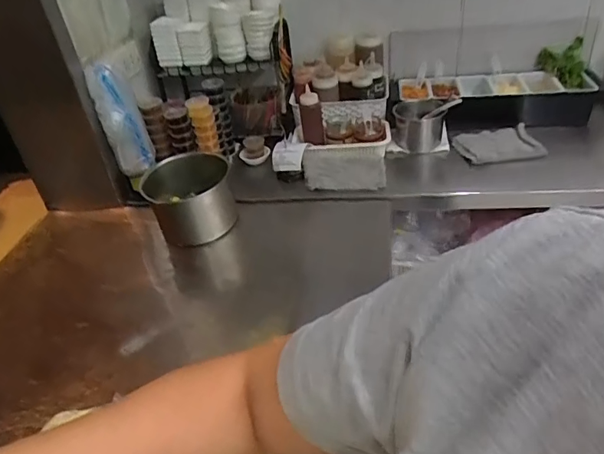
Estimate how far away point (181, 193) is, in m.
0.893
